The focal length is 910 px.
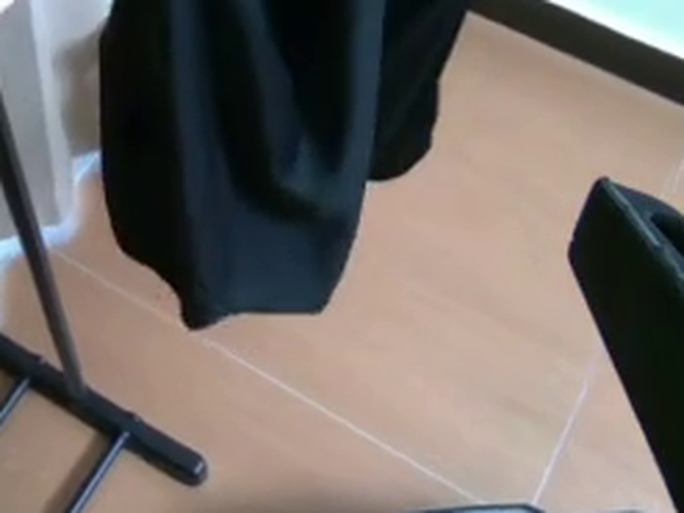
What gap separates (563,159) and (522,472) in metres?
0.555

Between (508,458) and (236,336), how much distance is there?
0.419 metres

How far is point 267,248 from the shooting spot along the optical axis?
471 mm

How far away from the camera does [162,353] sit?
132.2 centimetres

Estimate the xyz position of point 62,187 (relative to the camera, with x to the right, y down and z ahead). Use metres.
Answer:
(-0.427, -0.107, 1.337)

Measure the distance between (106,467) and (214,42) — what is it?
0.959 m

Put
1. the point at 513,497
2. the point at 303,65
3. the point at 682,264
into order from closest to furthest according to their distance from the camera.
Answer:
1. the point at 682,264
2. the point at 303,65
3. the point at 513,497

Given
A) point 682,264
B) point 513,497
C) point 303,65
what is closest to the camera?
point 682,264

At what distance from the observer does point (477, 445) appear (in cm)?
133.7

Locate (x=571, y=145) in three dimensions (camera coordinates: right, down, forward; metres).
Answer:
(0.376, -0.188, 1.621)

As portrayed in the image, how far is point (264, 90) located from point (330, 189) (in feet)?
0.237

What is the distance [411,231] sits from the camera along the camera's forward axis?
1501 millimetres

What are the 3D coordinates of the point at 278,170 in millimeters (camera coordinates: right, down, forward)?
(-31, -40, 420)

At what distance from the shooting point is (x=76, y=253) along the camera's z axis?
1385 millimetres

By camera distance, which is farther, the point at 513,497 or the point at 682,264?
the point at 513,497

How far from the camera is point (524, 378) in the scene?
1.400 m

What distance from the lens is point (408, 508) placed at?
1.271m

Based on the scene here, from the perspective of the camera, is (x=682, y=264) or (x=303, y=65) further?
(x=303, y=65)

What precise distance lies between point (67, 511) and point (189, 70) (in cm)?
95.0

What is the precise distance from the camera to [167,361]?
1.319 m

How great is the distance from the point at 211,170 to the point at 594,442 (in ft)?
3.520

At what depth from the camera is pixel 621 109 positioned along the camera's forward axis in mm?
1669
